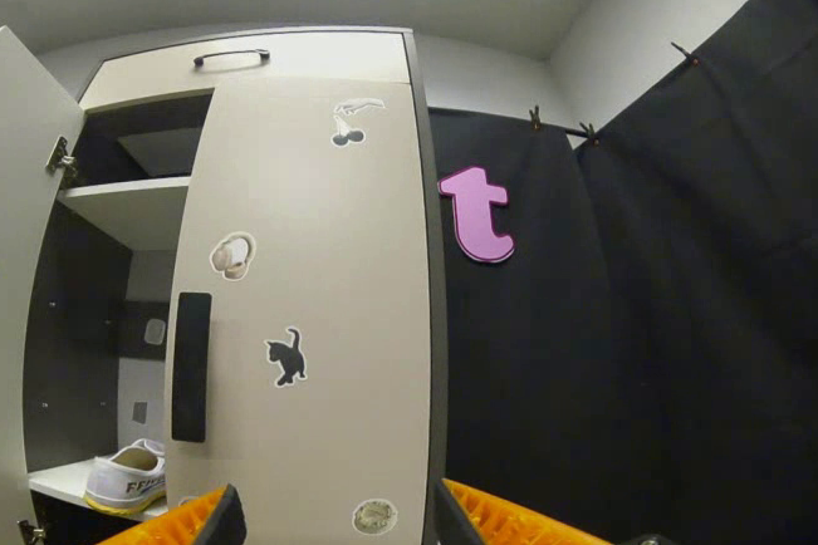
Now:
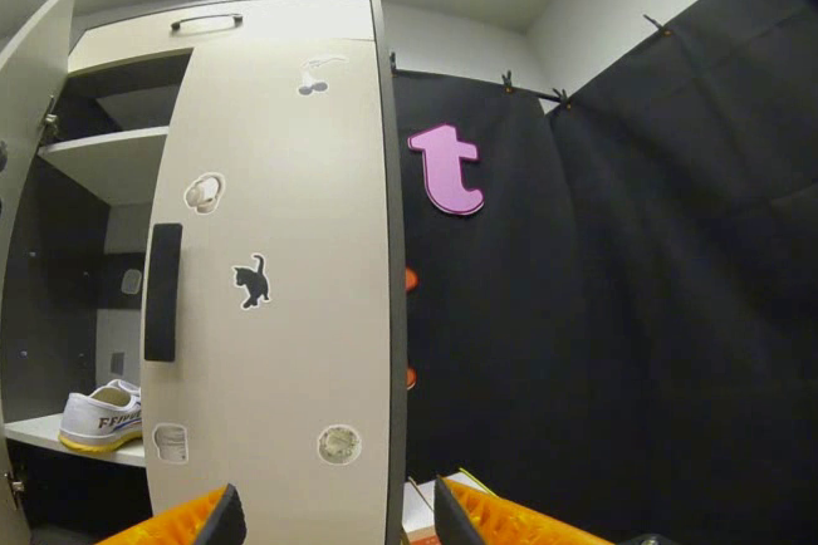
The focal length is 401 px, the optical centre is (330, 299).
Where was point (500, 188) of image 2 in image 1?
[530, 233]
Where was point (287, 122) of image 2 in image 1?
[320, 176]
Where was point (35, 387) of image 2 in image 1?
[56, 436]
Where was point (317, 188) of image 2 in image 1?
[354, 252]
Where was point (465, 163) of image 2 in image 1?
[495, 208]
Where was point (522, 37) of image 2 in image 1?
[544, 65]
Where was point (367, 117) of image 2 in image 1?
[405, 169]
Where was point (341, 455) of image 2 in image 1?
[376, 526]
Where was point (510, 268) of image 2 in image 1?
[541, 314]
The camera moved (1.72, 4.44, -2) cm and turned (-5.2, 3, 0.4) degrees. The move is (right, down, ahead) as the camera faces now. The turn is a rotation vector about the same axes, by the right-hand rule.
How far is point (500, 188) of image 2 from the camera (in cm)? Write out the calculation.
In image 1: (530, 233)
Lens distortion: too large to triangulate
Depth ≈ 93.6 cm
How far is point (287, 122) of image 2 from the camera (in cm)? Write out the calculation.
In image 1: (320, 176)
Lens distortion: too large to triangulate
Depth ≈ 42.8 cm
